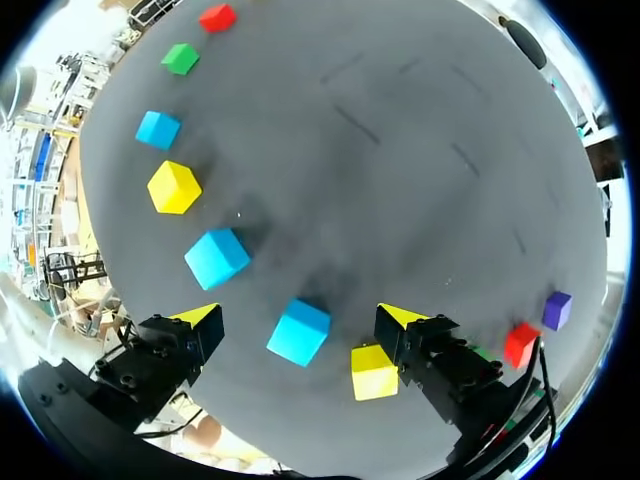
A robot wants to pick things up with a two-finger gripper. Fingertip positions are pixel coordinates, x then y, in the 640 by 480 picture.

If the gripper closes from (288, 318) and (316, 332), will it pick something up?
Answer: No

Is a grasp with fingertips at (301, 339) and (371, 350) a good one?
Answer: No

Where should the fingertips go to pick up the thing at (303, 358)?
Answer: [[270, 308], [334, 342]]

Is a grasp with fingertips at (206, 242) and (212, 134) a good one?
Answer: No

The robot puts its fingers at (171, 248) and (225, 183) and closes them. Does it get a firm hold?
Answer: No

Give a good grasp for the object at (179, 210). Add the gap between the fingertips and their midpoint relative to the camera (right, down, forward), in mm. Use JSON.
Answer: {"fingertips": [[158, 215], [208, 160]], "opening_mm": 73, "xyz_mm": [-106, -36, 156]}

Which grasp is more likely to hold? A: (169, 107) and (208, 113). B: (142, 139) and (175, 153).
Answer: B

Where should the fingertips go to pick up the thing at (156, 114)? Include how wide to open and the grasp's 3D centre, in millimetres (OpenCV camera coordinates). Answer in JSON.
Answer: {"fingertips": [[148, 164], [179, 102]], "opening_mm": 71, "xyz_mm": [-144, -101, 161]}

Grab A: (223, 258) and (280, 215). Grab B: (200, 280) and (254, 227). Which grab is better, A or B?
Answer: B

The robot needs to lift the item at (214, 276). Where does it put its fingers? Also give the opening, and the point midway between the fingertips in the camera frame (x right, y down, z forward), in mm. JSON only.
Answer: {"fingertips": [[200, 290], [267, 232]], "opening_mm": 78, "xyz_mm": [-55, 24, 148]}

